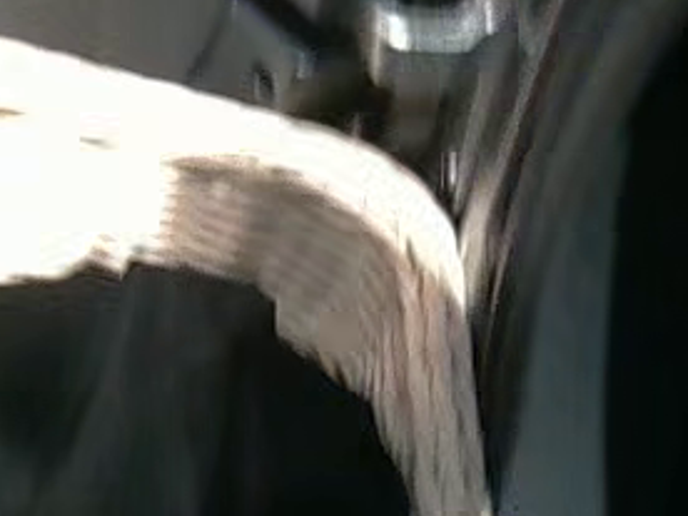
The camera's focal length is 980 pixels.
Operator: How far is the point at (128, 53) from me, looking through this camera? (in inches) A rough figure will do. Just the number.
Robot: 9
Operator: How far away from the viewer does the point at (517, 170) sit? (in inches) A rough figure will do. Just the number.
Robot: 7
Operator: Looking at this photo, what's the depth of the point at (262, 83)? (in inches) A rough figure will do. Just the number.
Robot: 8
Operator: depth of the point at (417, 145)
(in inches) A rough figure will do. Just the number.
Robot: 9
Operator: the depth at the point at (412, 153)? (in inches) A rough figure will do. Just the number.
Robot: 9
